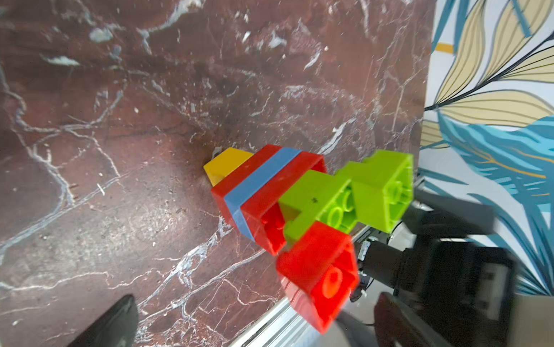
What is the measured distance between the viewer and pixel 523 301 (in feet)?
0.620

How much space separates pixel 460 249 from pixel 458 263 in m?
0.011

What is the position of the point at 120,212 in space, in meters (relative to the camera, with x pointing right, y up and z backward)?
(-0.119, -0.028, -0.174)

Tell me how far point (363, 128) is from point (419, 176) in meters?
0.356

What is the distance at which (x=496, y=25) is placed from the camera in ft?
1.637

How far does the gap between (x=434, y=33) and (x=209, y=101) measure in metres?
0.595

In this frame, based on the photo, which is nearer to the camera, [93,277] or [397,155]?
[397,155]

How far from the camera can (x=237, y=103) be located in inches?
8.98

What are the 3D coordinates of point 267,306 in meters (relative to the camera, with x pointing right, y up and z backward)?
(-0.014, -0.163, -0.322)

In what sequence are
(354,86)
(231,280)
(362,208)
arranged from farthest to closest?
(354,86)
(231,280)
(362,208)

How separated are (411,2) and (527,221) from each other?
0.492m

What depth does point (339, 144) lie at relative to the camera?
366 millimetres

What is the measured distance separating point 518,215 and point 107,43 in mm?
774

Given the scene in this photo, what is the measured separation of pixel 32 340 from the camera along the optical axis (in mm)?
151

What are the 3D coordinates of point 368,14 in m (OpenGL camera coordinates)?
(0.130, 0.213, -0.353)

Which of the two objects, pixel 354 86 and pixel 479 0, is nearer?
pixel 354 86

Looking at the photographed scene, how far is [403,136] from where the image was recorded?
0.532 metres

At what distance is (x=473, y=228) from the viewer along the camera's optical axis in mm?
189

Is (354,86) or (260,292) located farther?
(354,86)

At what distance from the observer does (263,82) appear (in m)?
0.244

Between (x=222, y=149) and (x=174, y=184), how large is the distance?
0.054 meters

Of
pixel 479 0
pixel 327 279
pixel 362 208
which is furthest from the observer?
pixel 479 0

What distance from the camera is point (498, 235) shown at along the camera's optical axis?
605mm
